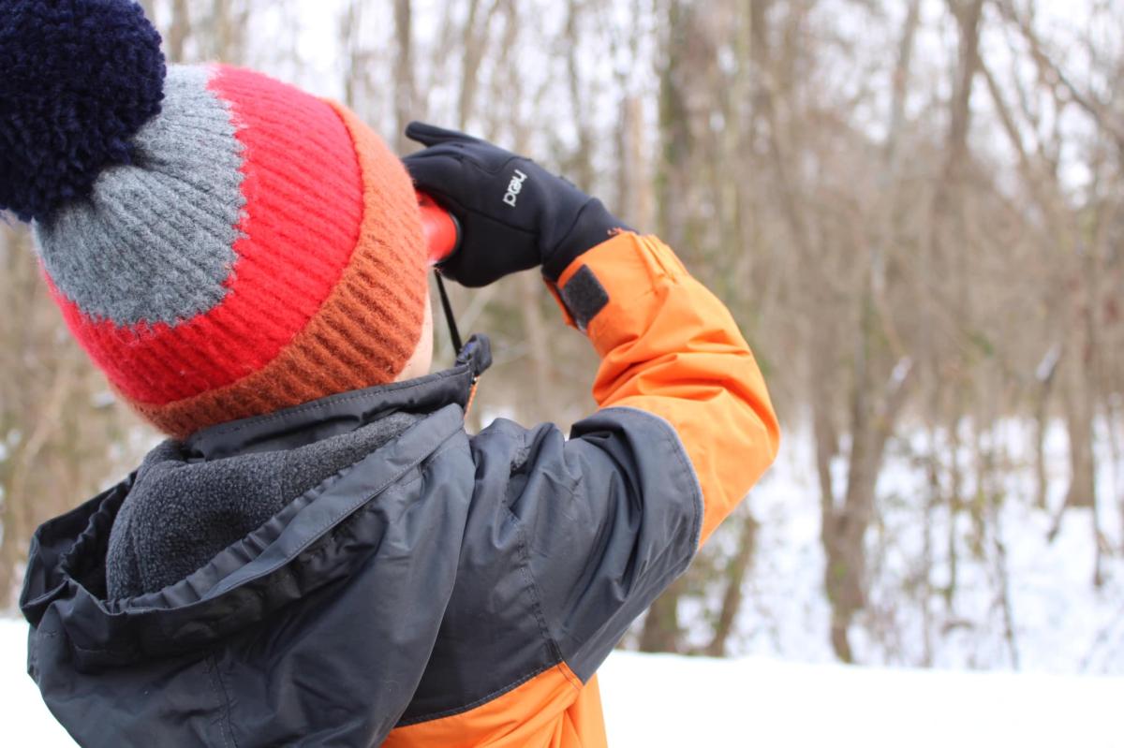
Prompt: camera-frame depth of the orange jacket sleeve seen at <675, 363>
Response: 68.9 cm

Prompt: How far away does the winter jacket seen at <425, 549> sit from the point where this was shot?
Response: 57.9 cm

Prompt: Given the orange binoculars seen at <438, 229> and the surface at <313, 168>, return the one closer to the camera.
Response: the surface at <313, 168>

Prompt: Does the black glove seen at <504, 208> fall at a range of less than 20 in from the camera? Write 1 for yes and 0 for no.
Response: 0

